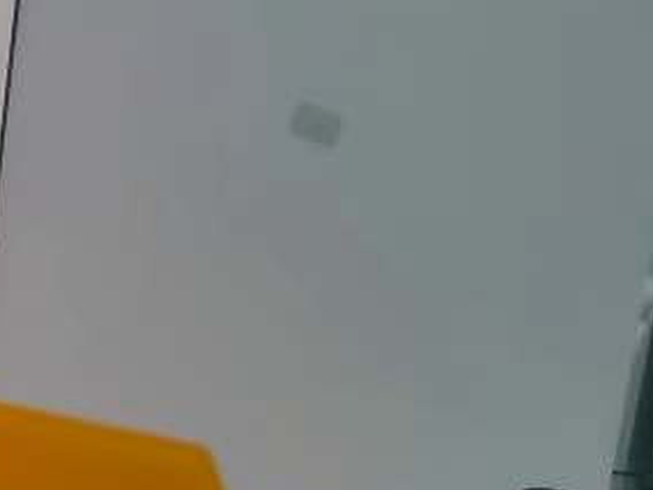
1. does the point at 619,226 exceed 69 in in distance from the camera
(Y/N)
N.
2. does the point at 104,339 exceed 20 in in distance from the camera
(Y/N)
Y.
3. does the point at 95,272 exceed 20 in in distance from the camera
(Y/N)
Y.
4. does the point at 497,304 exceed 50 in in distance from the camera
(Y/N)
N.
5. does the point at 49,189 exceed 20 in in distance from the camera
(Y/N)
Y.
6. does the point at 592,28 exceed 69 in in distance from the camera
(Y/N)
N.
